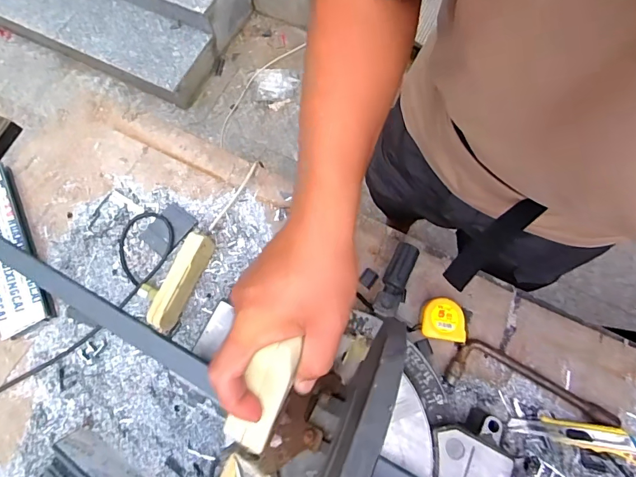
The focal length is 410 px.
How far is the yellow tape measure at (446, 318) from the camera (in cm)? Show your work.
Edges: (419, 321), (466, 321)
Real span ≈ 7.8 cm
Span in pixels = 466 - 419 = 47 px
Distance from the camera = focal length · real span / span in pixels = 410 · 7.8 / 47 = 68.0 cm
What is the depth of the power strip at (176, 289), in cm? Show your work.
Edges: (205, 234), (155, 330)
Real span ≈ 18.6 cm
Span in pixels = √((205 - 155)² + (330 - 234)²) = 108 px
Distance from the camera = focal length · real span / span in pixels = 410 · 18.6 / 108 = 70.6 cm
